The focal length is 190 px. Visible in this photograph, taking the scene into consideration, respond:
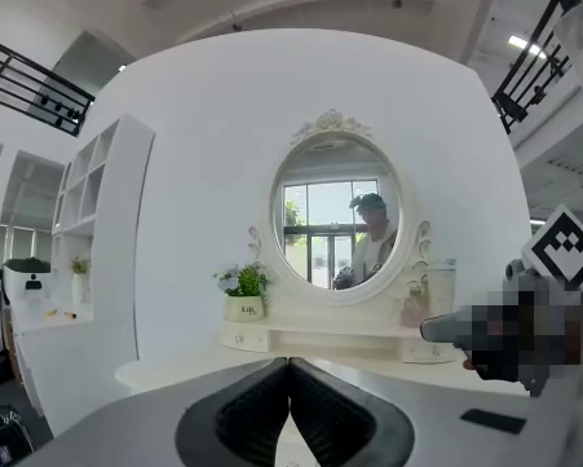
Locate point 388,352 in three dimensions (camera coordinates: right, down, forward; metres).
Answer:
(0.288, 0.341, 0.471)

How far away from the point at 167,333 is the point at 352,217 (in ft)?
3.179

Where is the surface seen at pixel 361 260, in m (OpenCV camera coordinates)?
(0.231, 0.086, 0.621)

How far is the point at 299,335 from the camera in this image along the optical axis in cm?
57.8

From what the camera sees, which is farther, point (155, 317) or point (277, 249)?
point (155, 317)

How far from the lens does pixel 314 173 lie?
28.43 inches

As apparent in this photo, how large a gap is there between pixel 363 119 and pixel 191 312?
1052mm

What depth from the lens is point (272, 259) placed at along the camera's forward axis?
2.158 feet

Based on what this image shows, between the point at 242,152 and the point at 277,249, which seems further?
the point at 242,152

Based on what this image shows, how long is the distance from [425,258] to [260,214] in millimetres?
575

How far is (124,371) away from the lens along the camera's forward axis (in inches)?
11.99

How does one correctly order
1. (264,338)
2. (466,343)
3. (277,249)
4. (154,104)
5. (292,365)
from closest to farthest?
1. (292,365)
2. (466,343)
3. (264,338)
4. (277,249)
5. (154,104)

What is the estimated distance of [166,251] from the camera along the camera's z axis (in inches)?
33.20

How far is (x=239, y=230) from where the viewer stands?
743 millimetres

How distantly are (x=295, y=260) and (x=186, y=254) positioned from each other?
0.494 m

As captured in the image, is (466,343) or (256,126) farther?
(256,126)

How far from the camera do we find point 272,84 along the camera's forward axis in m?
0.856

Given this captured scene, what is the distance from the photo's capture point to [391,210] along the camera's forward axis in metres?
0.627

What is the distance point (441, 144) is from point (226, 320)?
0.966m

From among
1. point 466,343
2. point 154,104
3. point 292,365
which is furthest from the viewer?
point 154,104

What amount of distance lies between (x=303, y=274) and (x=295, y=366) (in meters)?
0.580

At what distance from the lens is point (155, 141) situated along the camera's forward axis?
104.4 cm

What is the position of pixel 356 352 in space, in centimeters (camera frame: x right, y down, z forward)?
(19.6, 35.1, 49.9)
